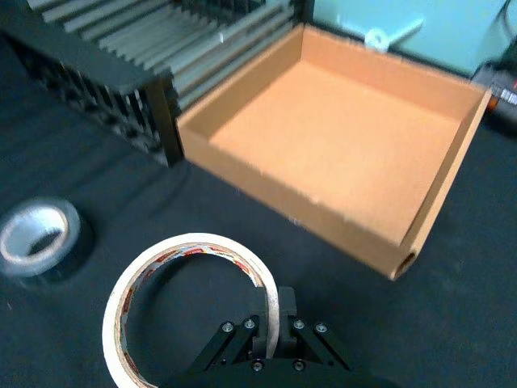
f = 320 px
> how wide the brown box located at x=349, y=137 is? Round it.
20 centimetres
> So how far away from us is the brown box located at x=349, y=137 in this picture? Round it.
30 centimetres
> How far would I have to move to get from the brown box located at x=349, y=137 to the white tape located at x=173, y=248 in a straight line? Round it.
20 centimetres
